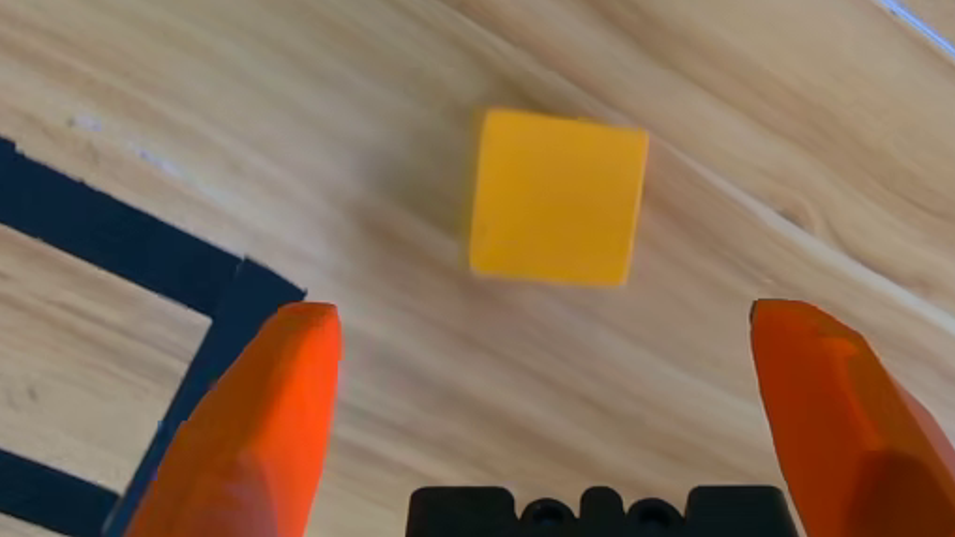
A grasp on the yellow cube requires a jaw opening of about 3.9 centimeters.
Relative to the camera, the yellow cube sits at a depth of 17.1 centimeters.
